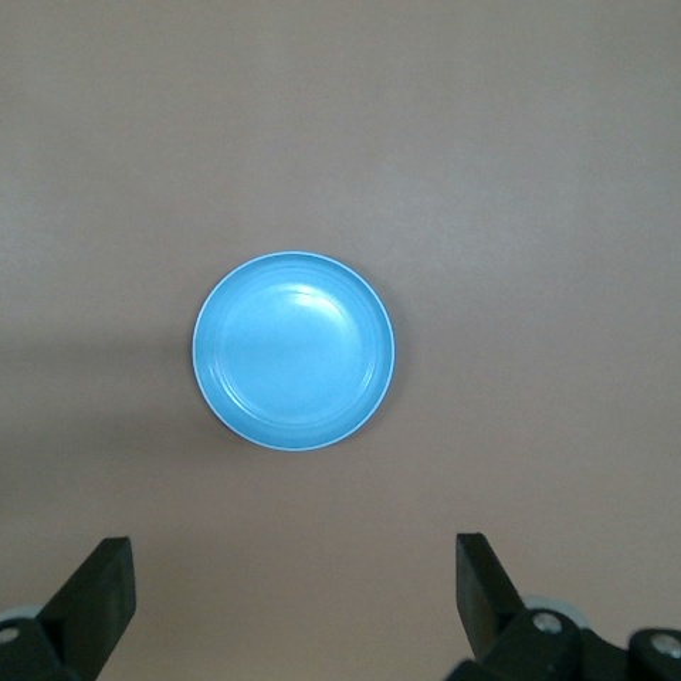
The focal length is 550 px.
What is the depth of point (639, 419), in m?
0.570
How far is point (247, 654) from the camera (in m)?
0.601
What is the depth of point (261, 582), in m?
0.591
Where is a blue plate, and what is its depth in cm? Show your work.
Location: (294, 352)
Edges: (192, 351), (395, 351)
Size in the image = 395 - 192 = 203 px
True size ~ 19.9 cm
Distance from the camera = focal length * true size / size in the image = 550 * 19.9 / 203 = 53.9 cm
